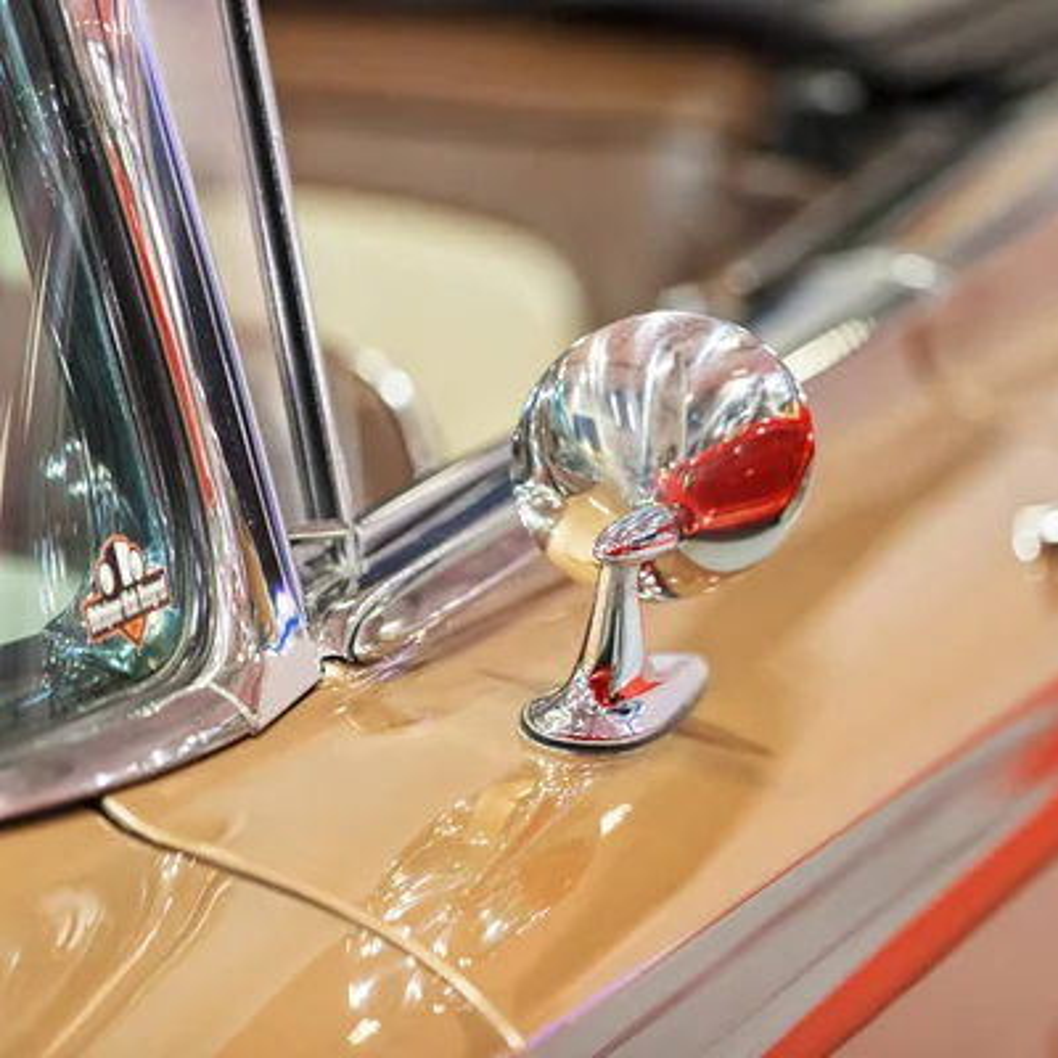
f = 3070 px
<question>Along whichever side is longest, how long is the round mirror housing at pixel (651,498)?</question>
<answer>about 169 mm</answer>
<question>Set the gripper width for the decal on windshield at pixel (122,593): how wide is it?</question>
<answer>about 38 mm</answer>
<question>Estimate the round mirror housing at pixel (651,498)'s real width, not how big it looks in the image.</question>
<answer>about 107 mm</answer>
<question>What distance separates the decal on windshield at pixel (122,593) from the round mirror housing at pixel (651,498)?</question>
<answer>about 207 mm</answer>
